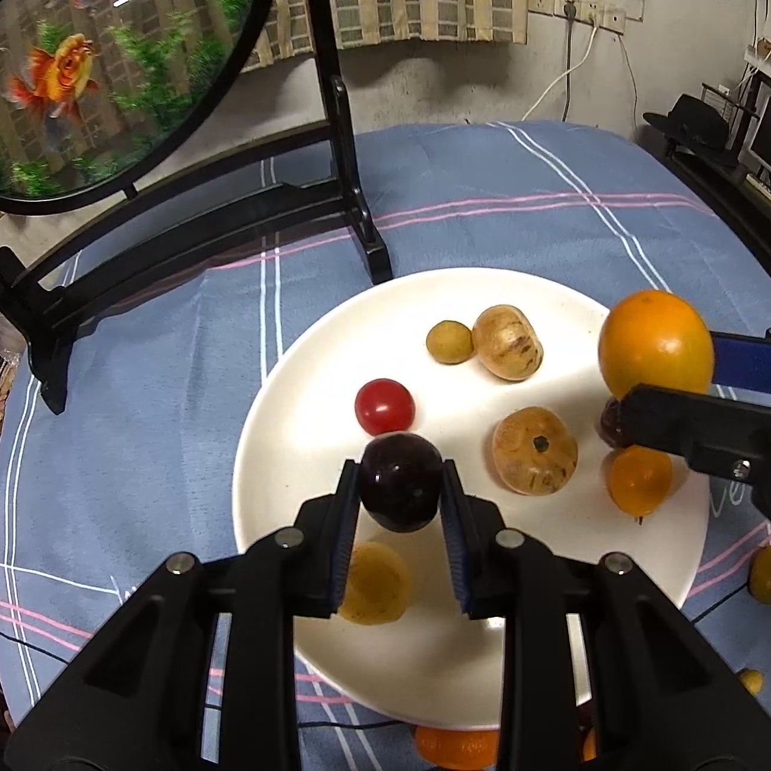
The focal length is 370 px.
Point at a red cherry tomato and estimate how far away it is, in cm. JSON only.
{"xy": [384, 407], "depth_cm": 18.3}
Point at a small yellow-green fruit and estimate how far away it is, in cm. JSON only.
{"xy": [448, 341], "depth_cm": 20.7}
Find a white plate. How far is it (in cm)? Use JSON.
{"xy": [278, 415], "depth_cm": 18.9}
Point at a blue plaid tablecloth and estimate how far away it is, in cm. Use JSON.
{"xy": [516, 196], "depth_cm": 29.8}
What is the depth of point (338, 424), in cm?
20.1
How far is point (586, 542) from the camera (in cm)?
15.9
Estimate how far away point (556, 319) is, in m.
0.214
